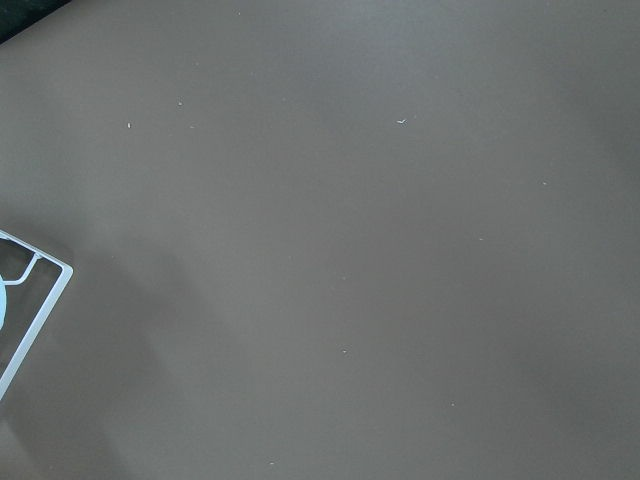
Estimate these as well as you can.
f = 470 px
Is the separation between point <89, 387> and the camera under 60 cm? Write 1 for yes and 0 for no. 1
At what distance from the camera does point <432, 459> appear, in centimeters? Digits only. 35.6
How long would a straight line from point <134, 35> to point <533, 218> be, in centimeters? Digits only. 37.4
